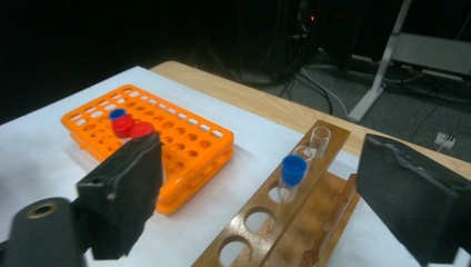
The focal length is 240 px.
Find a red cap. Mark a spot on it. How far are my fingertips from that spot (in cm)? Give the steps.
Where the fingertips would meet: at (254, 147), depth ≈ 11.2 cm
Red cap: at (123, 122), depth ≈ 21.7 cm
Forward = object depth - fingertip depth = 21.7 - 11.2 = 10.5 cm
Right of the fingertips ≈ -10.9 cm
Down from the fingertips ≈ -1.6 cm
Distance = √(forward² + right² + down²) = √(10.5² + (-10.9)² + (-1.6)²) = 15.2 cm
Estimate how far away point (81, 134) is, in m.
0.323
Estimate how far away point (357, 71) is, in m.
1.817
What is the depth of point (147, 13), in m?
1.301
